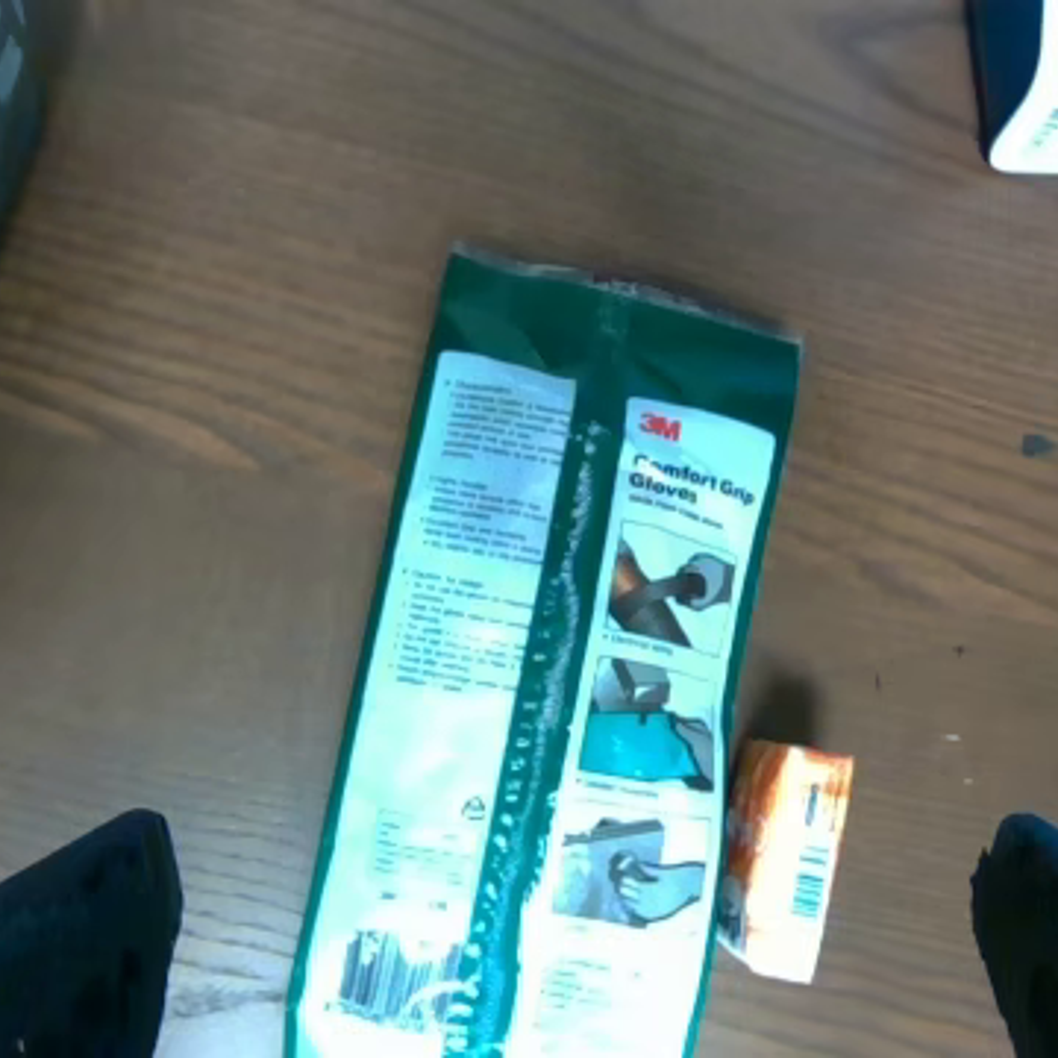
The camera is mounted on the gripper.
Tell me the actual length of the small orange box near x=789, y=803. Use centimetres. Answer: Approx. 7.5 centimetres.
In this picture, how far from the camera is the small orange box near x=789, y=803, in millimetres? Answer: Approx. 321 millimetres.
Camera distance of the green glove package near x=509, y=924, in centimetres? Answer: Approx. 31.0 centimetres.
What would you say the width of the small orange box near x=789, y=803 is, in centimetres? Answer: Approx. 3.5 centimetres.
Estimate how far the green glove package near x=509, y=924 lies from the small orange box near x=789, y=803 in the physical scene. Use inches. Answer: Approx. 4.0 inches.
